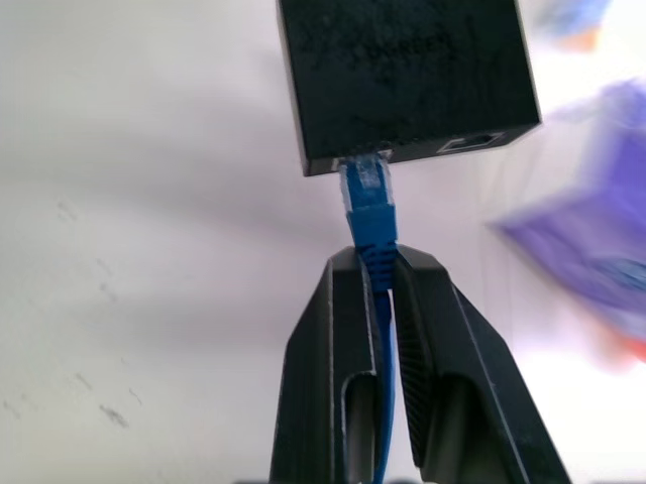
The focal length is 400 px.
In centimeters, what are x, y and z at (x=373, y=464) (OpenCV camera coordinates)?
(0.9, 3.8, 6.6)

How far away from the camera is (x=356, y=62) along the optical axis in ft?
0.282

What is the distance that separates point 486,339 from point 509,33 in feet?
0.217

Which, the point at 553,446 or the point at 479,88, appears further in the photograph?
the point at 479,88

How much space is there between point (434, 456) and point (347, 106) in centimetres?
6.9

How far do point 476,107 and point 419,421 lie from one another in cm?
6.5

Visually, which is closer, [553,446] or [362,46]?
[553,446]

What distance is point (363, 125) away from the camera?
0.086 m

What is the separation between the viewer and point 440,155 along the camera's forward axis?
0.097 m

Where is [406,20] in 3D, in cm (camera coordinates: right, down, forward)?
(2.0, -4.9, 8.7)

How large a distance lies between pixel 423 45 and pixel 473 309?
5.8cm

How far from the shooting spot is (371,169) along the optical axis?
0.089 meters

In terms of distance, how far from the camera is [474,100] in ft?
0.280

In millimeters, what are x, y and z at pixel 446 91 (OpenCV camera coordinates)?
(28, -33, 86)

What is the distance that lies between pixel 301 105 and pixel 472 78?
0.038 m

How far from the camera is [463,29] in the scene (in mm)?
86

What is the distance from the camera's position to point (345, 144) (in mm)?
85

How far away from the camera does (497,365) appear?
63mm

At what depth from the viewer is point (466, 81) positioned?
0.086 m

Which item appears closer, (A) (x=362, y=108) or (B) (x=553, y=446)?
(B) (x=553, y=446)

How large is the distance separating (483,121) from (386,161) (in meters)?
0.022
